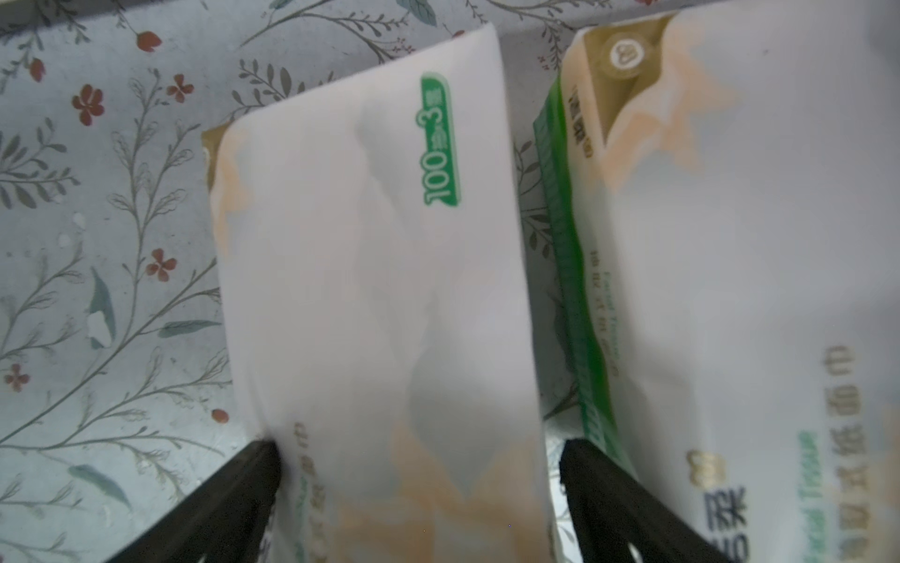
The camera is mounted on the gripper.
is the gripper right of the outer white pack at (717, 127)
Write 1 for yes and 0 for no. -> 0
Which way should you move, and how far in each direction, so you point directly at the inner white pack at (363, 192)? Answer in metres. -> 0.016m left, 0.071m up
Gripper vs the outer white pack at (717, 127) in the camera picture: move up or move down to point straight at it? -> up
